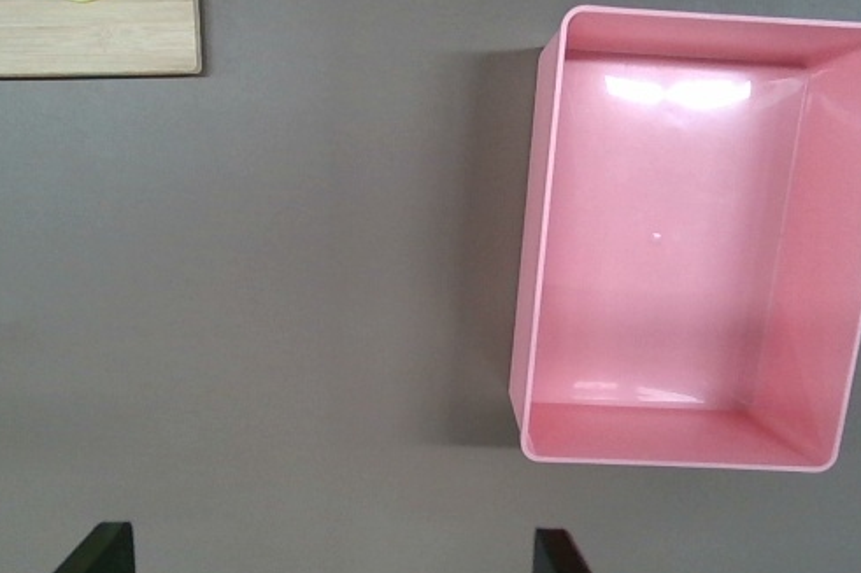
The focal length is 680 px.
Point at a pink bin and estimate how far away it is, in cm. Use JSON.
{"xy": [714, 160], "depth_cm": 55.9}
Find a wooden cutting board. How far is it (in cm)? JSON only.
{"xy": [16, 28], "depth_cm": 52.5}
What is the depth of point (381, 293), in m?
0.582
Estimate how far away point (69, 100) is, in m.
0.548
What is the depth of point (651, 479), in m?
0.617
